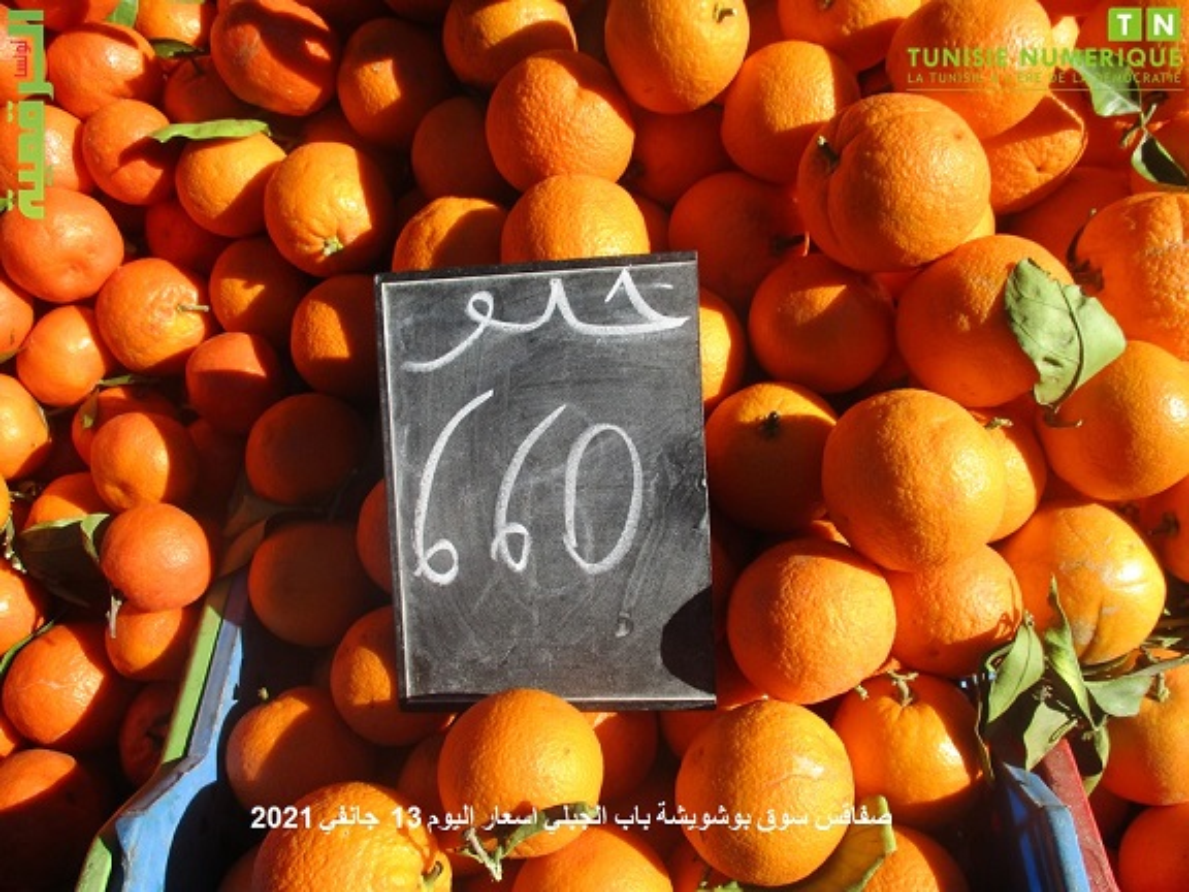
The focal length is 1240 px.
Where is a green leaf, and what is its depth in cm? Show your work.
Pixel: (1059, 331)
Edges: (1018, 263), (1086, 378)
Size in the image = √((1086 - 1018)² + (378 - 263)²) = 134 px
Actual size ≈ 5.4 cm
Depth = focal length × actual size / size in the image = 1240 × 5.4 / 134 = 50.0 cm
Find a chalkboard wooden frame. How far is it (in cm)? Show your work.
Pixel: (545, 484)
Edges: (529, 265), (574, 703)
Size in the image = √((574 - 529)² + (703 - 265)²) = 440 px
Actual size ≈ 18.8 cm
Depth = focal length × actual size / size in the image = 1240 × 18.8 / 440 = 53.0 cm
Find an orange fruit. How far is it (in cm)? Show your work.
Pixel: (894, 182)
Edges: (801, 213), (985, 153)
Size in the image = √((985 - 801)² + (213 - 153)²) = 194 px
Actual size ≈ 8.1 cm
Depth = focal length × actual size / size in the image = 1240 × 8.1 / 194 = 51.8 cm
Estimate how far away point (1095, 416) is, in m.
0.526
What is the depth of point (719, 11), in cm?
57.1
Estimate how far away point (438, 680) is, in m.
0.530
